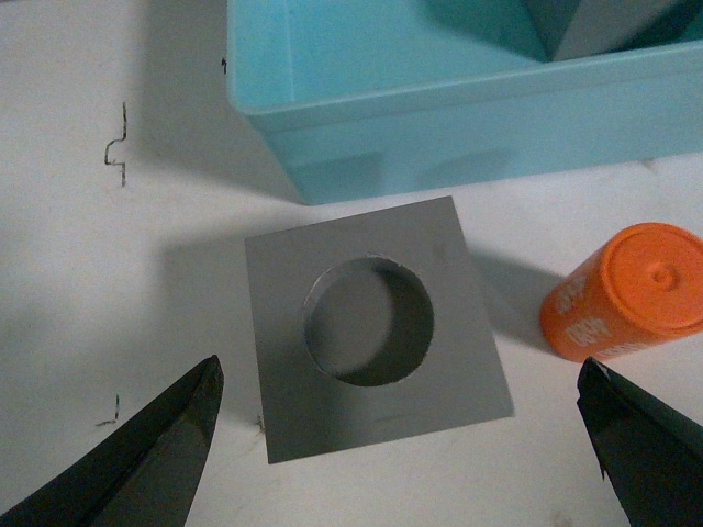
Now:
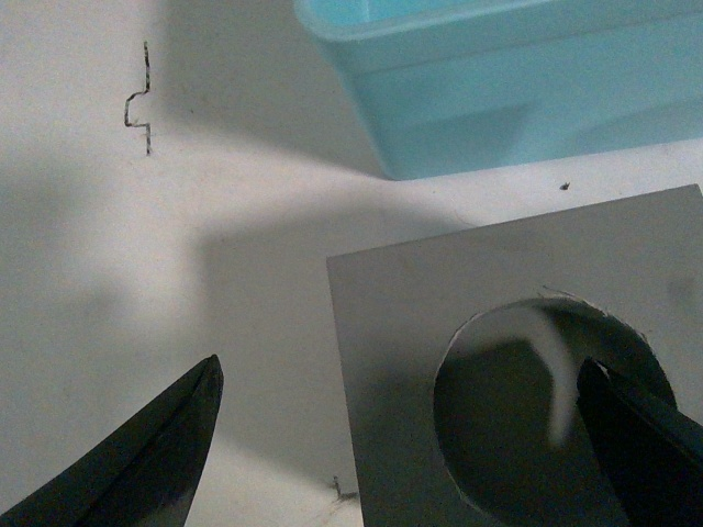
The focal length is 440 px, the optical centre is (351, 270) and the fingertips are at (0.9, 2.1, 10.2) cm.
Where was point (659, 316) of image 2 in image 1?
[427, 265]
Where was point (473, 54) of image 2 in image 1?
[331, 123]
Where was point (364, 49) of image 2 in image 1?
[266, 120]
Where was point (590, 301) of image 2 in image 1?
[391, 258]
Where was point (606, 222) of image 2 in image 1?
[403, 216]
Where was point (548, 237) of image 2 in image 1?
[371, 225]
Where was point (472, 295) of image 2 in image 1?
[329, 258]
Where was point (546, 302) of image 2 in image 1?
[371, 261]
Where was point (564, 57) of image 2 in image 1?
[388, 126]
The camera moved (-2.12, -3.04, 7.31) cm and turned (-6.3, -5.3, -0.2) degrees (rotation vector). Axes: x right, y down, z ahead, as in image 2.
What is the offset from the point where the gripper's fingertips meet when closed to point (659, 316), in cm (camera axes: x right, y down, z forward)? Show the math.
In image 1: (427, 265)
Lens distortion: small
Without the rotation = (427, 265) rotated by (6.3, 5.3, 0.2) degrees = (471, 216)
Parallax in x = 471 - 659 = -188 px
Pixels from centre = 471 - 351 = 120 px
Depth = (focal length * move right - pixels from centre * move ahead) / parallax = (440 * (-2.12) - 120 * 7.31) / (-188) = (-932.8 - 877.2) / (-188) = -1810 / (-188) = 9.6 cm
Right of the camera = (x - centre x) * depth / focal length = (659 - 351) * 9.6 / 440 = 6.7 cm
Down from the camera = (y - centre y) * depth / focal length = (316 - 270) * 9.6 / 440 = 1.0 cm
From the fingertips = (right, down, depth) - fingertips = (6.7, 1.0, 9.6) - (0.9, 2.1, 10.2) = (5.8, -1.1, -0.6) cm
Between the fingers? no
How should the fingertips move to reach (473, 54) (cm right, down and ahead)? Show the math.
In image 1: (331, 123)
Lens distortion: small
Without the rotation = (331, 123) rotated by (6.3, 5.3, 0.2) degrees = (372, 67)
Parallax in x = 372 - 473 = -101 px
Pixels from centre = 372 - 351 = 21 px
Depth = (focal length * move right - pixels from centre * move ahead) / parallax = (440 * (-2.12) - 21 * 7.31) / (-101) = (-932.8 - 153.51) / (-101) = -1086.31 / (-101) = 10.8 cm
Right of the camera = (x - centre x) * depth / focal length = (473 - 351) * 10.8 / 440 = 3.0 cm
Down from the camera = (y - centre y) * depth / focal length = (54 - 270) * 10.8 / 440 = -5.3 cm
From the fingertips = (right, down, depth) - fingertips = (3.0, -5.3, 10.8) - (0.9, 2.1, 10.2) = (2.1, -7.4, 0.6) cm
Between the fingers? no
